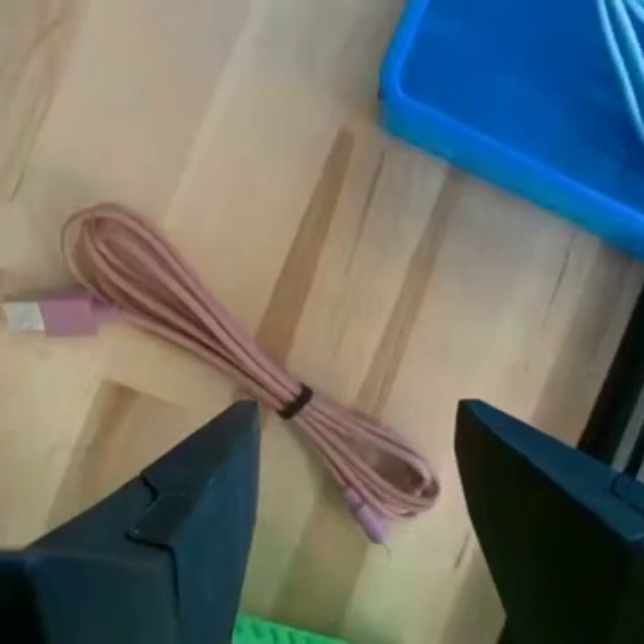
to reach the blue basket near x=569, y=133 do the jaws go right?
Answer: yes
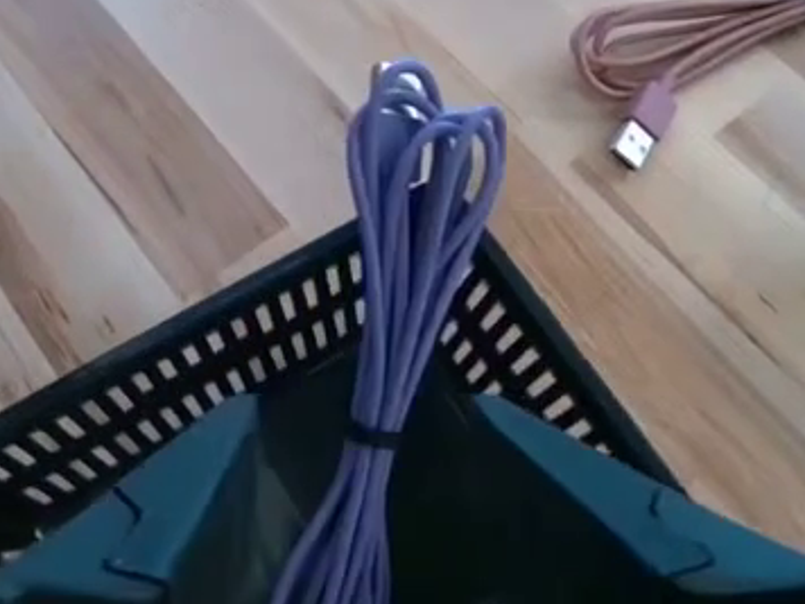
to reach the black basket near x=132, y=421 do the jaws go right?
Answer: no
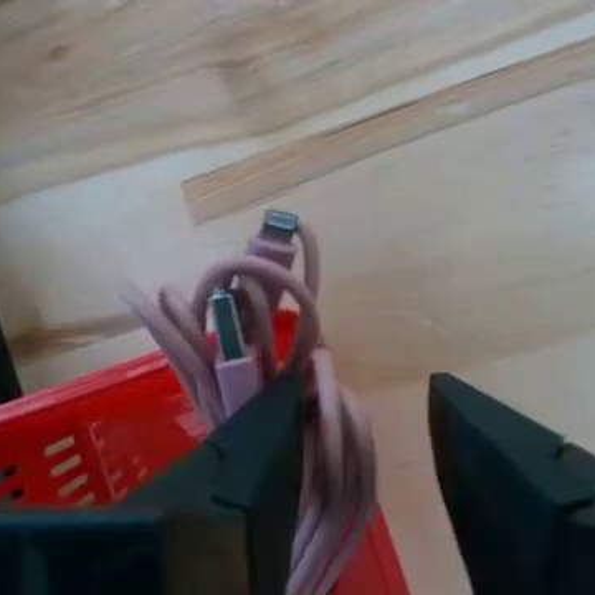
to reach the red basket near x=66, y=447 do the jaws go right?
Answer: no
